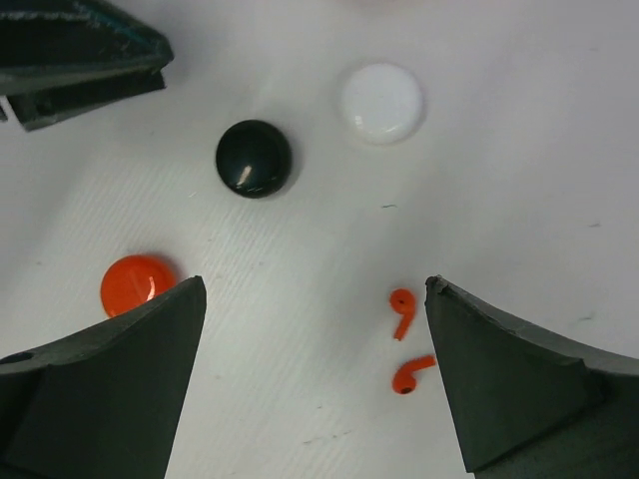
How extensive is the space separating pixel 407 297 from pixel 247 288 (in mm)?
103

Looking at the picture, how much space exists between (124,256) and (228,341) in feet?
0.302

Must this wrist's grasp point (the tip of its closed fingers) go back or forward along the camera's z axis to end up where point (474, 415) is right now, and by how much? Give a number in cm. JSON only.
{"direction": "back", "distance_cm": 4.6}

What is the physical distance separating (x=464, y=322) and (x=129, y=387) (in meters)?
0.088

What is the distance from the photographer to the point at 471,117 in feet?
0.800

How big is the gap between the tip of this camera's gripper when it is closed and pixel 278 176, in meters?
0.106

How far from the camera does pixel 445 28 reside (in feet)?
0.807

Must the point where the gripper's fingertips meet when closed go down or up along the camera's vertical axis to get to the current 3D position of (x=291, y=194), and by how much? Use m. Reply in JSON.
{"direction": "up", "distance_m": 0.047}

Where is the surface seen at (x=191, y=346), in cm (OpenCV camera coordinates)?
(-4.4, 3.6, 13.2)

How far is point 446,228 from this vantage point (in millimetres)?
245

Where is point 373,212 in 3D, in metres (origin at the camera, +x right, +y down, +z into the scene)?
(0.035, -0.018, 0.249)

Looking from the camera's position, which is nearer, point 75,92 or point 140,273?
point 75,92

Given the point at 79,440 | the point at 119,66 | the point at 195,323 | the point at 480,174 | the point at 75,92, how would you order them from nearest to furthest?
1. the point at 79,440
2. the point at 195,323
3. the point at 119,66
4. the point at 75,92
5. the point at 480,174

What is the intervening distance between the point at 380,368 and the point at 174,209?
17.2cm

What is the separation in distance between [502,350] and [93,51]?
0.196 m

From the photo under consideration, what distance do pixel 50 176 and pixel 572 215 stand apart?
0.347 meters

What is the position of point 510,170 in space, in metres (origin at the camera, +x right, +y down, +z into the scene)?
(0.119, -0.044, 0.241)

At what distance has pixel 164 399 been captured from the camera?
0.109 m

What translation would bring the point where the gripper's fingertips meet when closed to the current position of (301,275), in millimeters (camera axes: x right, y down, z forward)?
(-10, 6, 104)

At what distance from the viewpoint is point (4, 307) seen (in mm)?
272

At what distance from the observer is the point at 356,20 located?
0.825ft

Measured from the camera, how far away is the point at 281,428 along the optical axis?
25.3 centimetres

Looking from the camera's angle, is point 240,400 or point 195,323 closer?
point 195,323

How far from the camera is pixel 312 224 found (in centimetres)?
25.3

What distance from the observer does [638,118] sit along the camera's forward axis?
23.4 centimetres

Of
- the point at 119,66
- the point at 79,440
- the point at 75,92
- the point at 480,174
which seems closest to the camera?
the point at 79,440

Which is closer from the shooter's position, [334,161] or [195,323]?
[195,323]
